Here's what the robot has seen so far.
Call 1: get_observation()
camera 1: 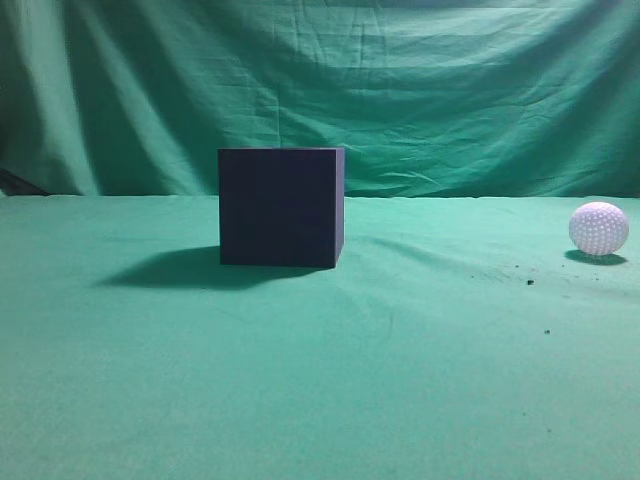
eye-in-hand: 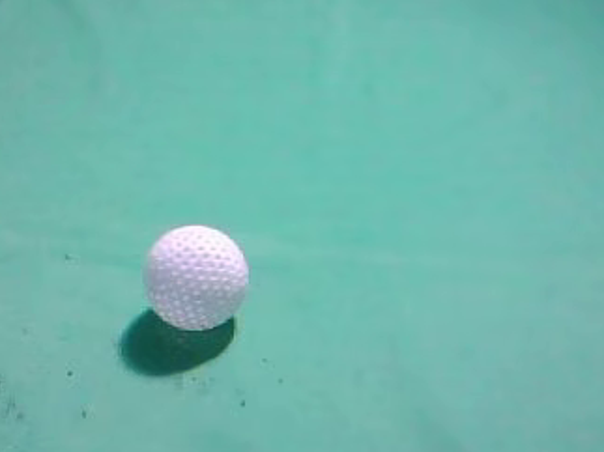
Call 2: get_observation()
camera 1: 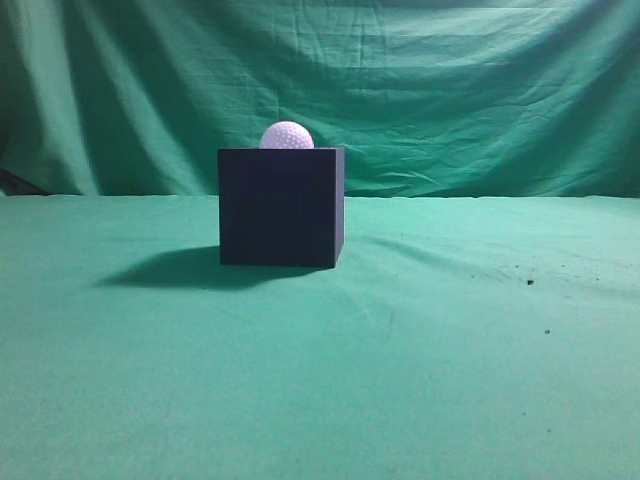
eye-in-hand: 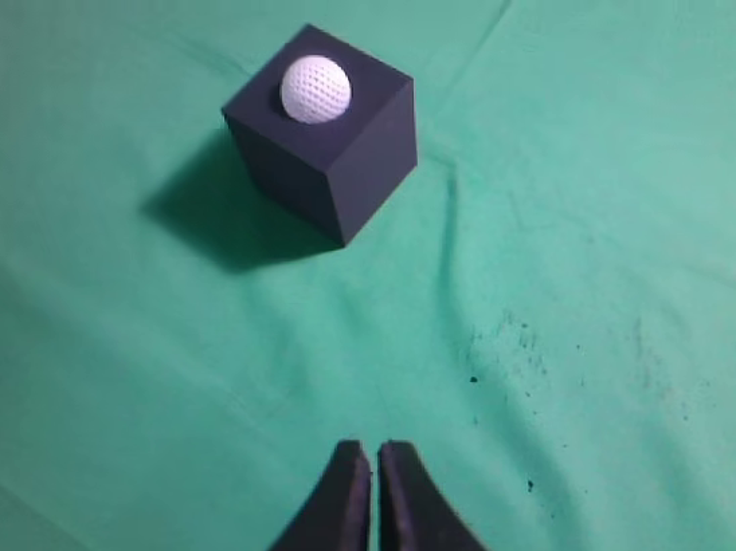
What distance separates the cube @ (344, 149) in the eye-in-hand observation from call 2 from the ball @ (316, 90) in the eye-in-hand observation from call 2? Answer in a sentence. The vector from the cube @ (344, 149) in the eye-in-hand observation from call 2 to the ball @ (316, 90) in the eye-in-hand observation from call 2 has a length of 4 centimetres.
